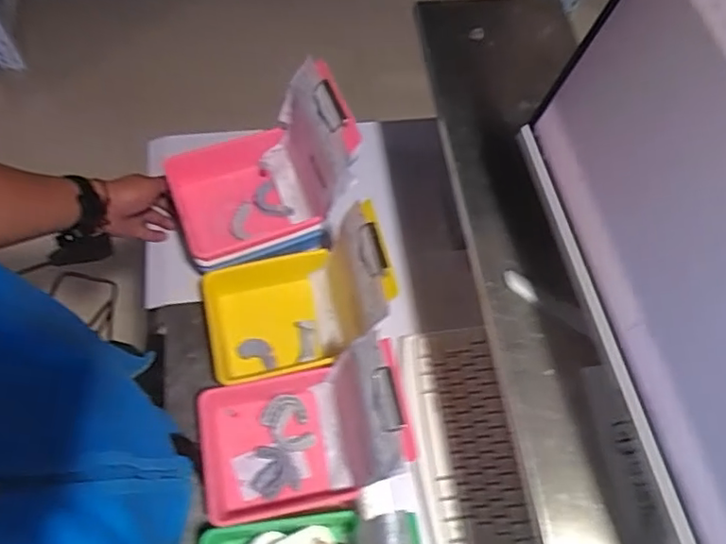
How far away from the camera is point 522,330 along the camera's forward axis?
0.57 metres

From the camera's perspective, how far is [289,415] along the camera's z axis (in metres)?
0.73

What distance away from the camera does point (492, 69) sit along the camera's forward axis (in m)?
0.72

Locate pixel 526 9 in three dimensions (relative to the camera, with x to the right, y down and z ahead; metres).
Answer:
(0.195, -0.314, 0.710)

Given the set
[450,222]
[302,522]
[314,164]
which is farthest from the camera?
[450,222]

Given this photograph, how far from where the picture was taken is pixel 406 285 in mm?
908

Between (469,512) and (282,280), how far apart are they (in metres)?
0.38

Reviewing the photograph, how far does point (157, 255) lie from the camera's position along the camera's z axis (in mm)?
824

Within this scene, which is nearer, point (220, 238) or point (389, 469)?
point (389, 469)

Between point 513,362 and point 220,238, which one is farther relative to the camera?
point 220,238

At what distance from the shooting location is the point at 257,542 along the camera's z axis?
0.66 metres

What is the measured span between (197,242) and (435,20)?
0.41 m

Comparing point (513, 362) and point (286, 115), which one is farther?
point (286, 115)

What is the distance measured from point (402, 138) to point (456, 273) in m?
0.23

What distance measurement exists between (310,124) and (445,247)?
0.888ft

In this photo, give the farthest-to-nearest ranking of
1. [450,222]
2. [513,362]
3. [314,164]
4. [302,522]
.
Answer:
[450,222]
[314,164]
[302,522]
[513,362]

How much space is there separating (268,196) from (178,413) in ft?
1.00

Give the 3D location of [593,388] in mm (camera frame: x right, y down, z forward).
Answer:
(213, 108, 551)

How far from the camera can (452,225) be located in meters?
0.84

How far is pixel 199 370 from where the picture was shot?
76.0 cm

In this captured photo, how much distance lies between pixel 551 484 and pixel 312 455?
1.032 ft

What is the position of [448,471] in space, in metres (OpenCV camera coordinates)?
(0.103, 0.240, 0.714)

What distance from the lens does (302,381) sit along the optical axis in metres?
0.73
